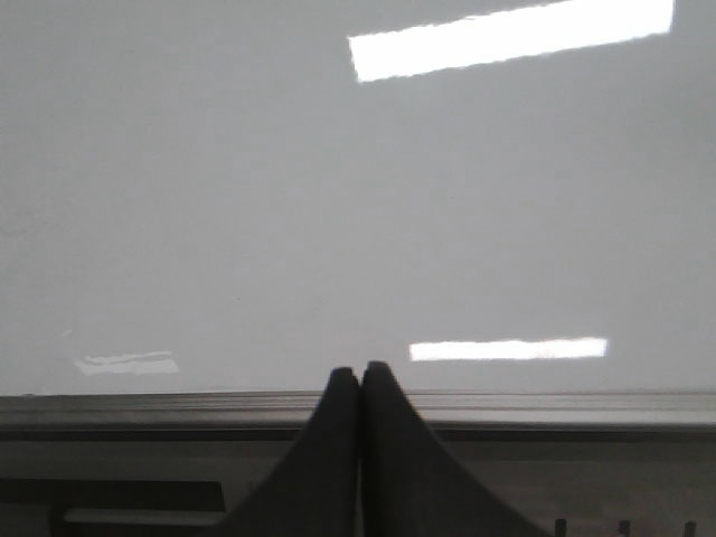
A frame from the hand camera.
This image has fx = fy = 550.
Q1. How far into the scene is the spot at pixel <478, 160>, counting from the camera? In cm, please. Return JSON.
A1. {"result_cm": 33.8}

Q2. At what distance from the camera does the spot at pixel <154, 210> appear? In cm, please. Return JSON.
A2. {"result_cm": 37.1}

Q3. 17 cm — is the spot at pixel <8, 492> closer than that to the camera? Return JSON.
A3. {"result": false}

